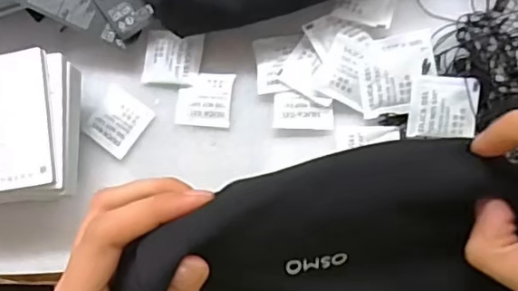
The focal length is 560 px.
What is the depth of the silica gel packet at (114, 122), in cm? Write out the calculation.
Edge pixels: (135, 97), (98, 146)
True span: about 4.5 cm
Apparent span = sqrt((135 - 98)^2 + (146 - 97)^2) = 61 px
Depth = focal length * true span / apparent span = 560 * 4.5 / 61 = 41.3 cm
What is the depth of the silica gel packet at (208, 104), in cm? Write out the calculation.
Edge pixels: (176, 101), (231, 101)
True span: about 3.9 cm
Apparent span = 231 - 176 = 55 px
Depth = focal length * true span / apparent span = 560 * 3.9 / 55 = 39.7 cm
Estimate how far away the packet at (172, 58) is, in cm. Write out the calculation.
Edge pixels: (144, 56), (201, 63)
True span: about 4.2 cm
Apparent span = sqrt((201 - 144)^2 + (63 - 56)^2) = 57 px
Depth = focal length * true span / apparent span = 560 * 4.2 / 57 = 41.3 cm
